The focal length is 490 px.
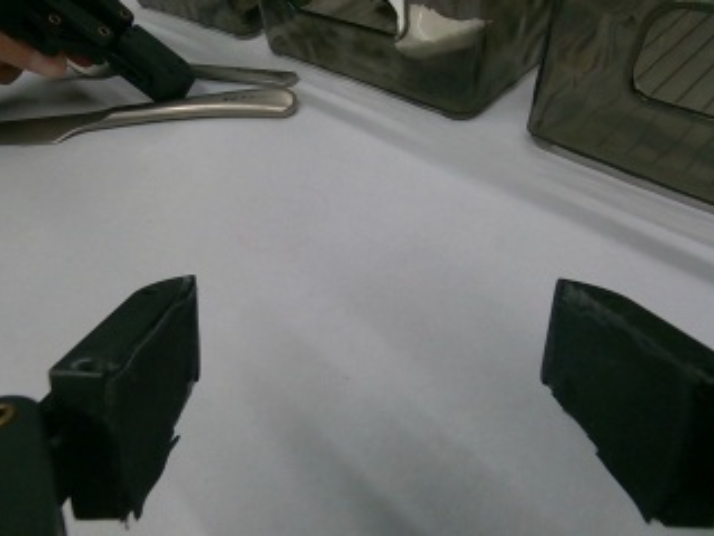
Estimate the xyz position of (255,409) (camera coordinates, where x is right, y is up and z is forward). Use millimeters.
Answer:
(-30, -42, 143)

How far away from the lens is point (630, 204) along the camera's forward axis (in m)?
0.181

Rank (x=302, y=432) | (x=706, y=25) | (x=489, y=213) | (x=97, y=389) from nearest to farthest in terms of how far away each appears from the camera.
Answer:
1. (x=97, y=389)
2. (x=302, y=432)
3. (x=489, y=213)
4. (x=706, y=25)

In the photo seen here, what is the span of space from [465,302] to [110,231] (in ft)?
0.499

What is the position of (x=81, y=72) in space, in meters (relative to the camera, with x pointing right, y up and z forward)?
(-0.182, 0.129, 0.307)

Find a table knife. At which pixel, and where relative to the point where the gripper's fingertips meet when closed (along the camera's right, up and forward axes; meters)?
[117, 119], offset (-0.135, 0.090, 0.149)

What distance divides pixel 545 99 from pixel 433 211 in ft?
0.203

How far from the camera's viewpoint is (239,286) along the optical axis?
0.175m

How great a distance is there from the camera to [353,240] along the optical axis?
18.5cm

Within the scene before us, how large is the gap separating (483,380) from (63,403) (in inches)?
4.38

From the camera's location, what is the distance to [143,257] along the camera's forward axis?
0.191 metres

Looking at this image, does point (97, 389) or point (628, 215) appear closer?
point (97, 389)

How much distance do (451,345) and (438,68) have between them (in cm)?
13.0

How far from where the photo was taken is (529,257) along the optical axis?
169 mm

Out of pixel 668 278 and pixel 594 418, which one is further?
pixel 668 278

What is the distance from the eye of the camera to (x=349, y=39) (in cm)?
24.2

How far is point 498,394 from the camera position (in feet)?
0.456

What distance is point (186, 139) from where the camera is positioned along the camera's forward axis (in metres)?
0.245
